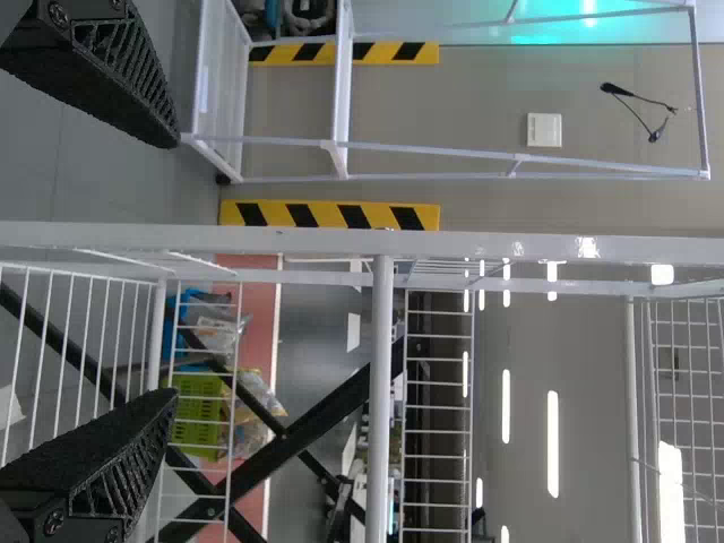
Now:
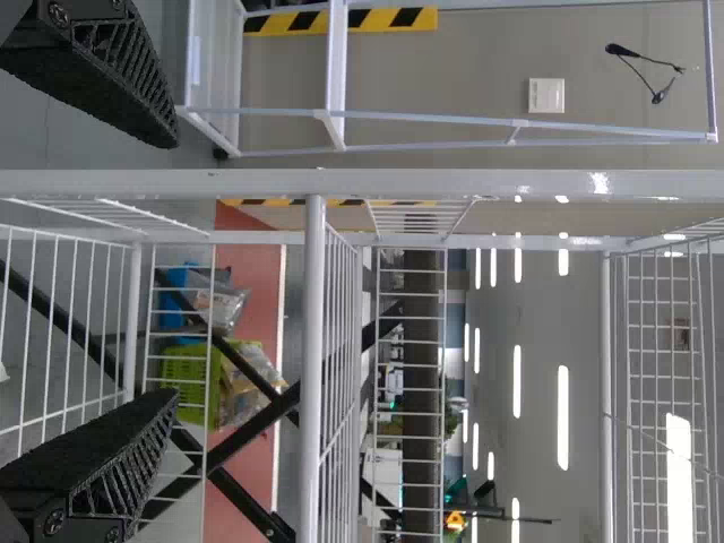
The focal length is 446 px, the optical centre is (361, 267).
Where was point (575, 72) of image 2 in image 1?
[571, 109]
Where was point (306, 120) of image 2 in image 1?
[309, 149]
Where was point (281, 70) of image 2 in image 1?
[285, 98]
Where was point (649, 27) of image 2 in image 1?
[642, 69]
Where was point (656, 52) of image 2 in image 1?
[649, 92]
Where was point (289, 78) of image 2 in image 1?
[292, 106]
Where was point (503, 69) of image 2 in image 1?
[502, 104]
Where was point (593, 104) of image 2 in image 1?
[589, 140]
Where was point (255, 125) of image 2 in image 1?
[257, 152]
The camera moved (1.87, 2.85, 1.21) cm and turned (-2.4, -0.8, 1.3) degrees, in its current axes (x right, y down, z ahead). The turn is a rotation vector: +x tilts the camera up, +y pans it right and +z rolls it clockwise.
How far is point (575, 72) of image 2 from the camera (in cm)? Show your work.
Same point in image 1: (571, 109)
Lens distortion: small
With the camera's turn undone = (571, 109) rotated by (2.4, 0.8, -1.3) degrees = (578, 82)
Shift in y = 82 - 72 = 10 px
Pixels from centre = 82 - 267 = -185 px
Depth = (focal length * move down - pixels from centre * move ahead) / shift = (446 * 2.85 - (-185) * 1.21) / 10 = (1271.1 - (-223.85)) / 10 = 1494.95 / 10 = 149.5 cm
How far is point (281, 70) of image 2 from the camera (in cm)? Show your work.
Same point in image 1: (285, 98)
Lens distortion: small
With the camera's turn undone = (285, 98) rotated by (2.4, 0.8, -1.3) degrees = (286, 78)
Shift in y = 78 - 70 = 8 px, too small to triangulate
Estimated depth: about 164.3 cm
